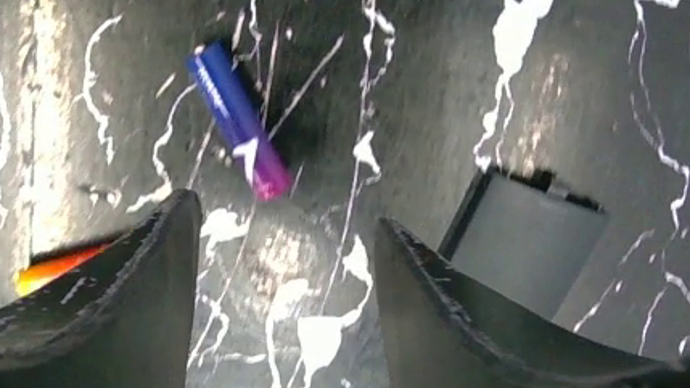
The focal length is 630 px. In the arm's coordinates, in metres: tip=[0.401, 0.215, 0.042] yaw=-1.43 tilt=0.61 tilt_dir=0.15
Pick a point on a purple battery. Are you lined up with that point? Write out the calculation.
Purple battery: pixel (269, 177)
Where the gripper would land if lowered straight down: (285, 196)
Offset right in the picture ≈ -0.004 m
Offset up in the picture ≈ 0.009 m
Picture right, in the arm's axes = (cos(yaw), sin(yaw)) = (cos(-1.43), sin(-1.43)) = (0.140, -0.990)
Picture up, in the arm's axes = (-sin(yaw), cos(yaw)) = (0.990, 0.140)
Move = offset right * picture right + offset up * picture up = -0.004 * (0.140, -0.990) + 0.009 * (0.990, 0.140) = (0.008, 0.005) m
New position = tip + move = (0.401, 0.215) + (0.008, 0.005) = (0.409, 0.220) m
Length of the move = sqrt(0.008^2 + 0.005^2) = 0.009 m
Lined up (within 0.02 m)? 0.009 < 0.02, so yes
